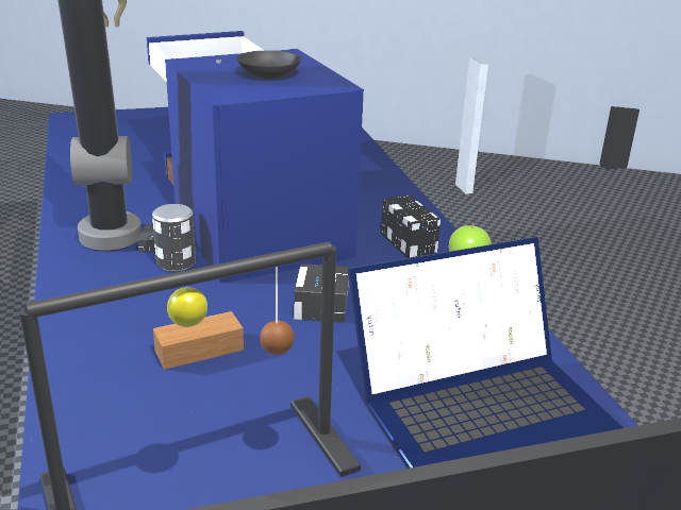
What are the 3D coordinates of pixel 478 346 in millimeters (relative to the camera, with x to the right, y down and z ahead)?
(211, 141, 1230)

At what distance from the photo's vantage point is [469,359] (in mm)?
1225

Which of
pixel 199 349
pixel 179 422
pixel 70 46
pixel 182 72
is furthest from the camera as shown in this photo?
pixel 182 72

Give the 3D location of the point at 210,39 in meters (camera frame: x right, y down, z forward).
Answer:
(-0.299, -0.495, 1.842)

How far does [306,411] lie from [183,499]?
220 mm

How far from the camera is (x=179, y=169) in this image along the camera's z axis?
1616 mm

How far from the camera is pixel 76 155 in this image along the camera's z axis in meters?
1.492

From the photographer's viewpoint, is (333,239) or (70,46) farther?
(333,239)

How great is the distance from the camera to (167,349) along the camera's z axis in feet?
4.022

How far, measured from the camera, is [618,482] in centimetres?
91.1

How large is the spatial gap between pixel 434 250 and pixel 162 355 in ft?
1.999

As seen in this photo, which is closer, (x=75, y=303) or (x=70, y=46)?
(x=75, y=303)

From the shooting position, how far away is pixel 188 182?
61.48 inches

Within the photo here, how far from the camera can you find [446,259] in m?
1.207

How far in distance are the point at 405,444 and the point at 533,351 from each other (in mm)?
298

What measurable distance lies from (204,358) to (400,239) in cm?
51.0

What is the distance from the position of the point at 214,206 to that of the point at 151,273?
194mm

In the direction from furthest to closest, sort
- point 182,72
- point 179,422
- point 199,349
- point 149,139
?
point 149,139
point 182,72
point 199,349
point 179,422

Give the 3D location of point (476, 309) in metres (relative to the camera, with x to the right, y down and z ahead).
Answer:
(0.208, 0.084, 1.227)

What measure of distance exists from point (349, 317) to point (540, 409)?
374 millimetres

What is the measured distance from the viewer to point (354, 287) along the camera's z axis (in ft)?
3.793

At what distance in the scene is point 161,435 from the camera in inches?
43.60

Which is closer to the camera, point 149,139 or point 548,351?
point 548,351
